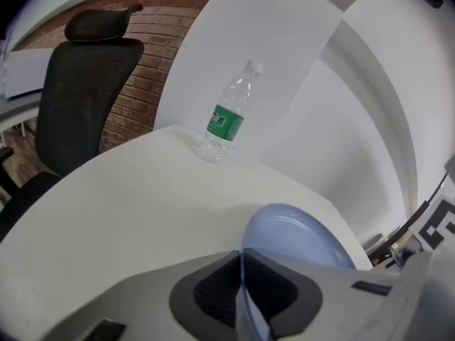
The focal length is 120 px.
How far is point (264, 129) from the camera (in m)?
0.384
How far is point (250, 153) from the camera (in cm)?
43.2
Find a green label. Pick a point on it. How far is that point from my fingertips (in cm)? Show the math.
Where the fingertips would meet: pixel (241, 246), depth ≈ 11.0 cm
Green label: pixel (224, 123), depth ≈ 22.4 cm
Forward = object depth - fingertip depth = 22.4 - 11.0 = 11.4 cm
Right of the fingertips ≈ -2.5 cm
Down from the fingertips ≈ -18.4 cm
Total distance = sqrt(forward^2 + right^2 + down^2) = sqrt(11.4^2 + (-2.5)^2 + (-18.4)^2) = 21.8 cm
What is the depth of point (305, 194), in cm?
43.3
